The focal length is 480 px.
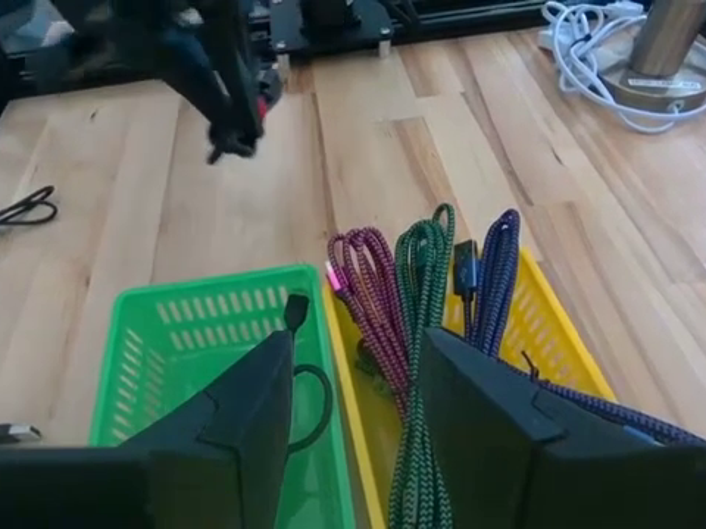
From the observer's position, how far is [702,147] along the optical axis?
1.289 feet

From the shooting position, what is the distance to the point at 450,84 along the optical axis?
1.522 feet

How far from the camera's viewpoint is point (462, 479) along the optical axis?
0.084 m

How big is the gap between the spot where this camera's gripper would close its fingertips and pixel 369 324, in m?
0.128

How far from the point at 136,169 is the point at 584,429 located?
1.389 feet

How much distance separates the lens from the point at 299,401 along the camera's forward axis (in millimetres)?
219

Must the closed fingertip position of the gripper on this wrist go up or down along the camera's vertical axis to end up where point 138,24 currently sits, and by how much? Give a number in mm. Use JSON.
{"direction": "up", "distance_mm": 143}

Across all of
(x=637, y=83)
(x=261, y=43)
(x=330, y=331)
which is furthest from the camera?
(x=261, y=43)

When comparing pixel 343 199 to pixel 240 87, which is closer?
pixel 240 87

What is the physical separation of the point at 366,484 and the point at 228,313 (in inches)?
5.14

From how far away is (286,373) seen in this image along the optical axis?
8.4cm

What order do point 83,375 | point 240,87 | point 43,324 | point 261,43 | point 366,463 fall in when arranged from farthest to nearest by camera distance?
point 261,43 > point 43,324 > point 83,375 > point 240,87 > point 366,463

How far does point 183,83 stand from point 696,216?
1.154 feet

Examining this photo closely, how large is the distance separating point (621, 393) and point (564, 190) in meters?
0.161

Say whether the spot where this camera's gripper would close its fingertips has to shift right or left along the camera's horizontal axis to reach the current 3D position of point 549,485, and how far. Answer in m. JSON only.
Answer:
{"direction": "right", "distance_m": 0.023}

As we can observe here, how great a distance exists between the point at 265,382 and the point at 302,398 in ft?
0.497

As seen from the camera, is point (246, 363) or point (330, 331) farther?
point (330, 331)

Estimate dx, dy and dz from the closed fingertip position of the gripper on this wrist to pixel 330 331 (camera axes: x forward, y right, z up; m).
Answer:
(0.122, -0.013, -0.013)

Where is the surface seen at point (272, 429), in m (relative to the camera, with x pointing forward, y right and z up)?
(0.073, -0.013, -0.026)

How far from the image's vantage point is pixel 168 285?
257 millimetres

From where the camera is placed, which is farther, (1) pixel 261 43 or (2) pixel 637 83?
(1) pixel 261 43

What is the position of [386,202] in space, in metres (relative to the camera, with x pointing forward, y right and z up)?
(0.371, 0.025, 0.048)

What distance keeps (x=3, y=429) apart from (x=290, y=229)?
0.219 metres

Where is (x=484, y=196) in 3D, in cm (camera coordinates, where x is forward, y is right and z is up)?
(37.0, 9.9, 5.2)

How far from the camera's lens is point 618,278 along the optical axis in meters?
0.319

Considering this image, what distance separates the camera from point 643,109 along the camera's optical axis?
0.418 m

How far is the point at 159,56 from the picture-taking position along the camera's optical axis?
0.247m
